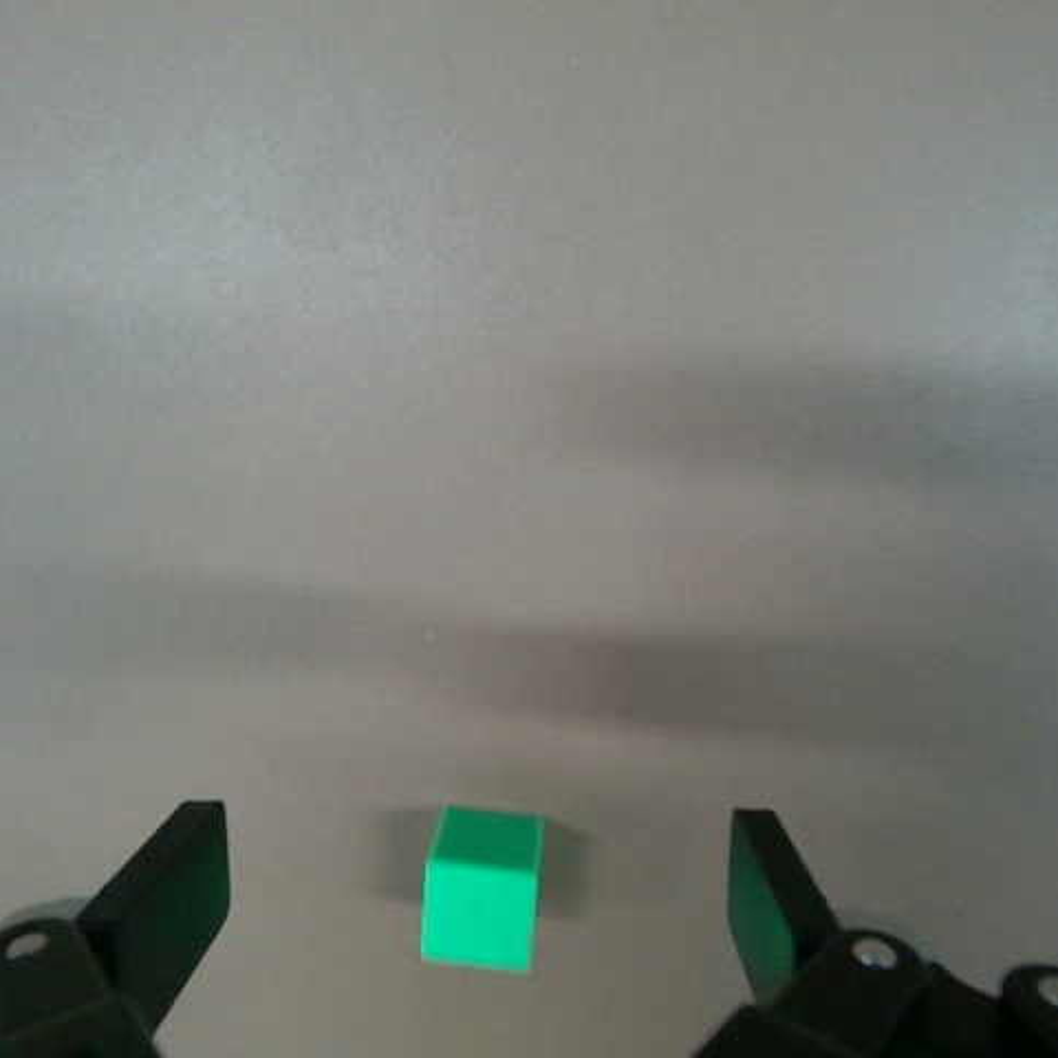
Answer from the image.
Query: How wide must the gripper open to fit around the green cube?
Result: 0.036 meters.
